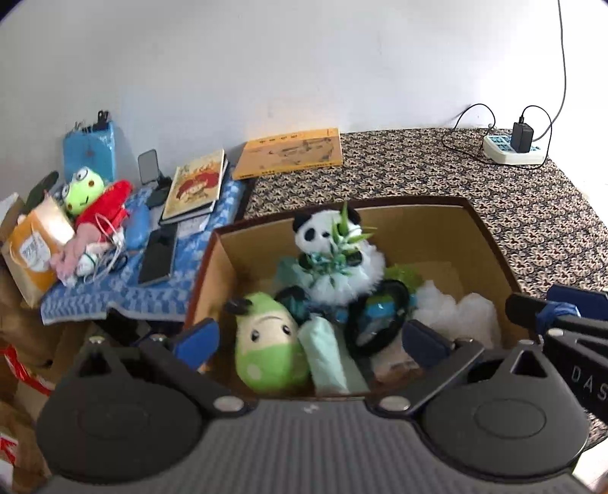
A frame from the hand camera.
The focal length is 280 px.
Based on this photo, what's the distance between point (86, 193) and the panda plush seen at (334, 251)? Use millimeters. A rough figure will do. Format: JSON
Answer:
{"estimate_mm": 689}
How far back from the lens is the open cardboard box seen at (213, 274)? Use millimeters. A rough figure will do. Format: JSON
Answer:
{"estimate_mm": 310}
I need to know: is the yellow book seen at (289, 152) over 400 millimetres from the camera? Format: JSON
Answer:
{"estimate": true}
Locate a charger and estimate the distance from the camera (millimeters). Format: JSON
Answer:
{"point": [522, 136], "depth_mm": 455}
